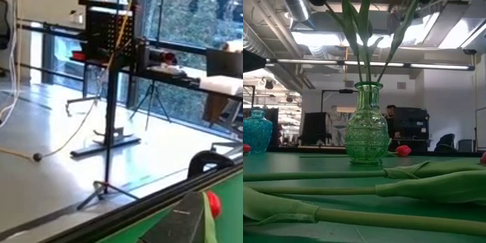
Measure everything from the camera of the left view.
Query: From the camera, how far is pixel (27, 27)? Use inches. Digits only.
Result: 198.6
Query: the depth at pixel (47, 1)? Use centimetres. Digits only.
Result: 450.1
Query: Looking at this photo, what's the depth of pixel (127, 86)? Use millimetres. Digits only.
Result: 3786
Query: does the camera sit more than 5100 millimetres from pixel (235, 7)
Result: No.
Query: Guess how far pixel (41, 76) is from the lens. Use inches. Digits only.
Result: 199.9
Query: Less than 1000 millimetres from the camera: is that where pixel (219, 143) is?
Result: No.
